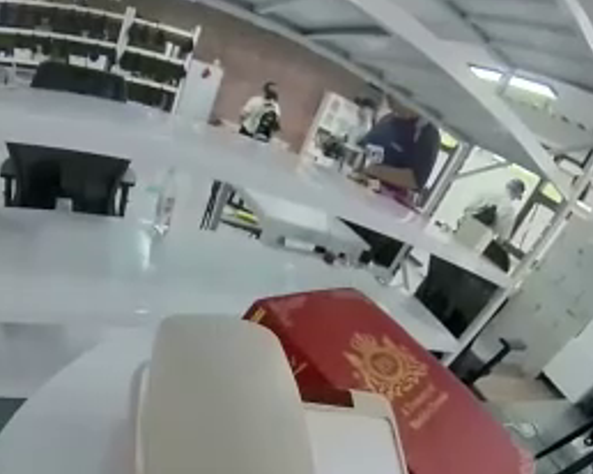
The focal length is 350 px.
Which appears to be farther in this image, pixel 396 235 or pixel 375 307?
pixel 396 235

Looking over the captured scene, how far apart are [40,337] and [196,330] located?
53.94 inches

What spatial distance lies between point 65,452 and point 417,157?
78.92 inches

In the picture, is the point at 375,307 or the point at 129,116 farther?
the point at 129,116

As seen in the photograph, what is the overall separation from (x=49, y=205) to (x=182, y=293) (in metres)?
0.81

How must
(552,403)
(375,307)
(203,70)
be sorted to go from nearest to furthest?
(375,307) → (552,403) → (203,70)

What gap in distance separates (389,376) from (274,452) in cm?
23.1

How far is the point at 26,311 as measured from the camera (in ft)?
2.12

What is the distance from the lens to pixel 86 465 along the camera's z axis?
134 millimetres

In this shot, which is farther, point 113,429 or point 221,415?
point 113,429

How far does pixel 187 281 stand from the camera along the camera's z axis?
3.294 ft

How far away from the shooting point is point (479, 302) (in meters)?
1.77

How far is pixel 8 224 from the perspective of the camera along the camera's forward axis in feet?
3.04

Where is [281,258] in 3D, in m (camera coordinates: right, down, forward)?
(-0.060, 0.087, 1.467)

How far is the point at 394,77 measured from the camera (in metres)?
1.32

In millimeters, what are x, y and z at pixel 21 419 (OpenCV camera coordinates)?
(-157, 93, 140)

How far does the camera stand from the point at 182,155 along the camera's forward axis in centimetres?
70.2

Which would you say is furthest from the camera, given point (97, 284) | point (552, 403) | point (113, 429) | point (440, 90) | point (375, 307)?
point (552, 403)

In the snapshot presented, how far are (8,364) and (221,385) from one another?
1291mm

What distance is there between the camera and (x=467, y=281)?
72.63 inches

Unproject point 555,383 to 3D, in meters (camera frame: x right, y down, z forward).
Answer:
(2.873, 1.305, 3.212)

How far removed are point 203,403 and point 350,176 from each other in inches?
57.05

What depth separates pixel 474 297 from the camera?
1.79 metres
